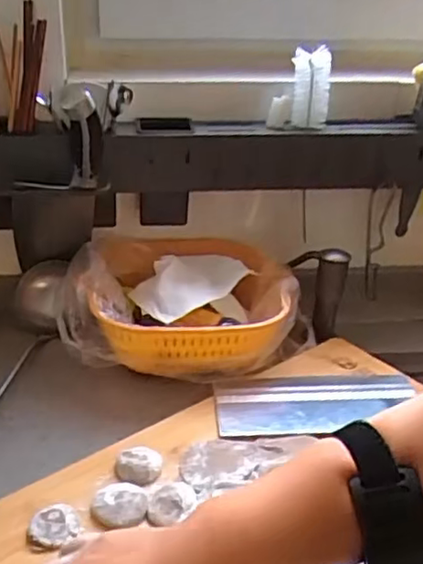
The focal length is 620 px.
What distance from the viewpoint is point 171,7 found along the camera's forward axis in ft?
2.699

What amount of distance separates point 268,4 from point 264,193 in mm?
246

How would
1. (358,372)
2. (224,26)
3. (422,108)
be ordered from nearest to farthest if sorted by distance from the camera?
(358,372), (422,108), (224,26)

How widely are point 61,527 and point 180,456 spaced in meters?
0.130

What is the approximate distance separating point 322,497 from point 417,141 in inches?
22.05

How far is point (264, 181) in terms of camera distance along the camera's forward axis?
2.531 feet

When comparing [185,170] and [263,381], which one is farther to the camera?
[185,170]

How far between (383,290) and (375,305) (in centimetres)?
3.6

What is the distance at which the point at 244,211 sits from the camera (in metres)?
0.806

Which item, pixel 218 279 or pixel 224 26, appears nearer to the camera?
pixel 218 279

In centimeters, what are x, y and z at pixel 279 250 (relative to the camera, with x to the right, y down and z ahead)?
(9.2, -4.2, 86.0)

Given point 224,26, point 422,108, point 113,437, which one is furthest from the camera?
point 224,26

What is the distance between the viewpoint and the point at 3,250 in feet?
2.638

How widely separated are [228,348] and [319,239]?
0.832ft

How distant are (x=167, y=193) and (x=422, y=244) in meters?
0.381

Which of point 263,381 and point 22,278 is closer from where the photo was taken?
point 263,381

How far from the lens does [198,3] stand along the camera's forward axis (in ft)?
2.705

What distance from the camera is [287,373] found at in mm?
695

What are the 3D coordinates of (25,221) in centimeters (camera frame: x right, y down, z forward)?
(-23.0, -7.4, 75.6)

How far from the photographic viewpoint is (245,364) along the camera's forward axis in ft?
2.248

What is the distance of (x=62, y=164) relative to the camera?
28.70 inches

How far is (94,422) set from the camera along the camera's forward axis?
2.085ft

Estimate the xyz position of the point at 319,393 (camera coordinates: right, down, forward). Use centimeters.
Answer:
(11.4, 11.9, 66.2)
